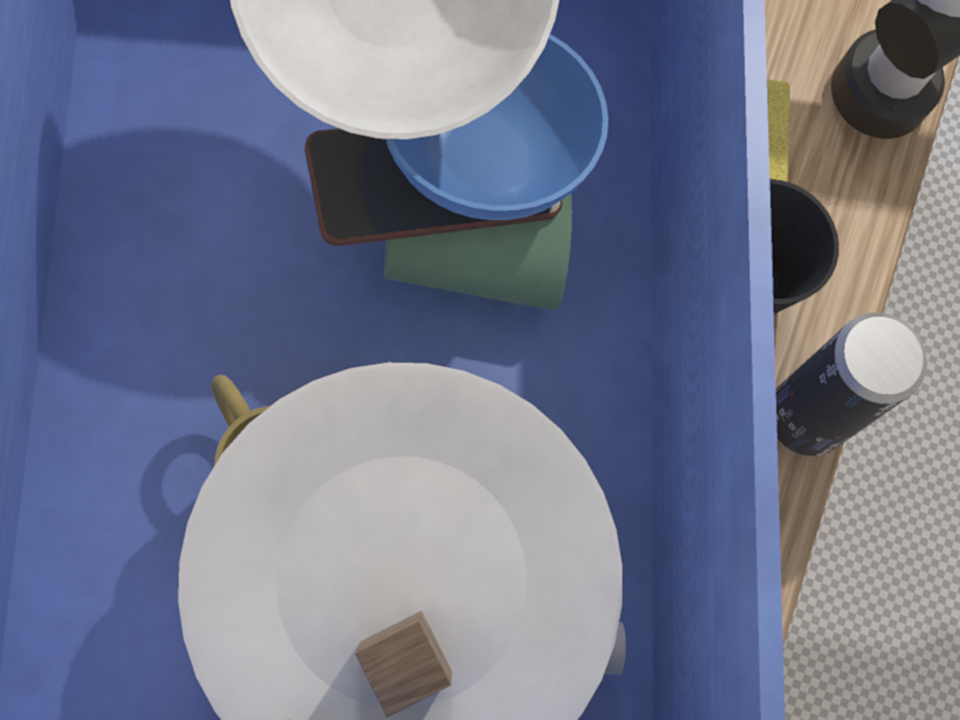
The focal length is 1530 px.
**Question:** Please tell me the depth of the can at [849, 383] as seen from the camera.
1) 425 mm
2) 846 mm
**Answer:** 2

**Question:** Please tell me the depth of the block at [404, 663] as seen from the camera.
1) 781 mm
2) 364 mm
**Answer:** 1

**Question:** Please tell me the depth of the plate at [394, 541] as seen from the camera.
1) 442 mm
2) 237 mm
3) 823 mm
**Answer:** 3

**Question:** Please tell me the depth of the surface at [238, 555] as seen from the camera.
1) 380 mm
2) 809 mm
**Answer:** 2

